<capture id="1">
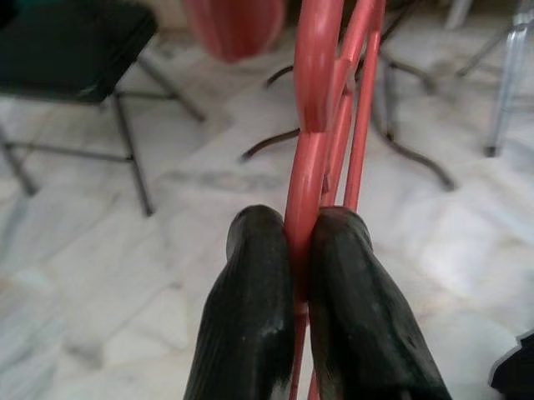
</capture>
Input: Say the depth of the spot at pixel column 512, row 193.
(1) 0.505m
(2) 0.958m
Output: 2
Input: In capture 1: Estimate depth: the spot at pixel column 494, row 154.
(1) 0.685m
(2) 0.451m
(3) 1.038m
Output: 3
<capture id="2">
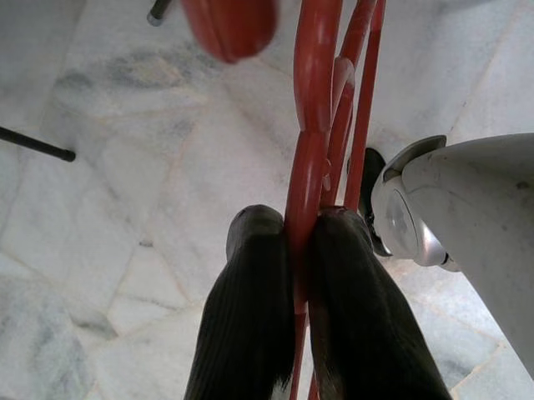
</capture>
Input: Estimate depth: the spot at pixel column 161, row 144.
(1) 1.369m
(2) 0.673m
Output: 2
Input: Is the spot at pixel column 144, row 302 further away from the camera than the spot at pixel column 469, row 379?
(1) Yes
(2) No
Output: 1
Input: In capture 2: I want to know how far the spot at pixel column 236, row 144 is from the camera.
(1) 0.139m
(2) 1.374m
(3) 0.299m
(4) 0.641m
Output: 4
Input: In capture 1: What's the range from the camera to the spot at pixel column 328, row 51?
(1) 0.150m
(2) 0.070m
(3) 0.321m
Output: 2
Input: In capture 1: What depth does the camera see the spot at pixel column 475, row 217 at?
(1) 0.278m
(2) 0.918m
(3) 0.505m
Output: 2
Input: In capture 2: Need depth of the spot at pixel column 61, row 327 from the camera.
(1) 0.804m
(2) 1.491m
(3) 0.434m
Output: 1
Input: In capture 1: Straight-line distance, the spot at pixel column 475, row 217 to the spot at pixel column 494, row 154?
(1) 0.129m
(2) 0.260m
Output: 2
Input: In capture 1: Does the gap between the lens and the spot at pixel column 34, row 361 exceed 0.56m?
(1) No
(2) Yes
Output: 2
